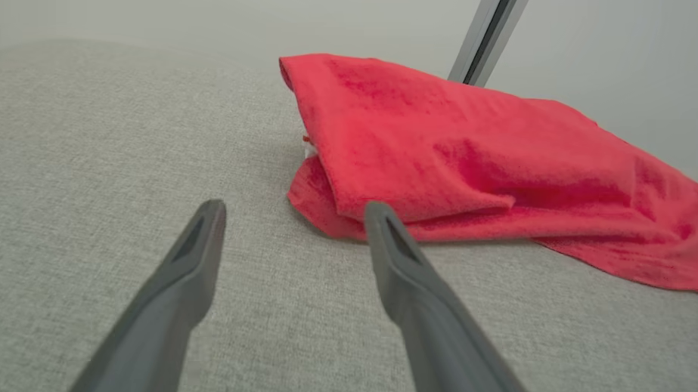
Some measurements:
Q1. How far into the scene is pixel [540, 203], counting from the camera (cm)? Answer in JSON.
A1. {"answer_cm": 24.6}

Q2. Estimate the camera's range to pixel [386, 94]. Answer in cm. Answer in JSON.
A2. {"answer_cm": 23.1}

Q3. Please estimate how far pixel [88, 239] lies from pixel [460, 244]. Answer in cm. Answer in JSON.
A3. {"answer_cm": 20.1}

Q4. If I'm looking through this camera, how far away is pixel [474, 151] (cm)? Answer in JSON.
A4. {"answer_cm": 21.3}

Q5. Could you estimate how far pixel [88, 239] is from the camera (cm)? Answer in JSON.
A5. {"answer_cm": 16.9}

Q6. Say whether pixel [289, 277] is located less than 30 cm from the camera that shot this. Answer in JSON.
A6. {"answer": true}

